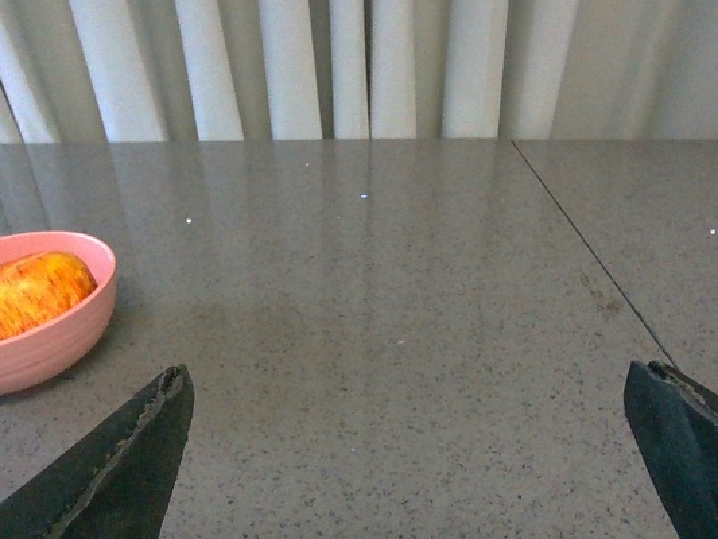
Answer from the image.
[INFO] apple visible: Yes
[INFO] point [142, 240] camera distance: 48cm
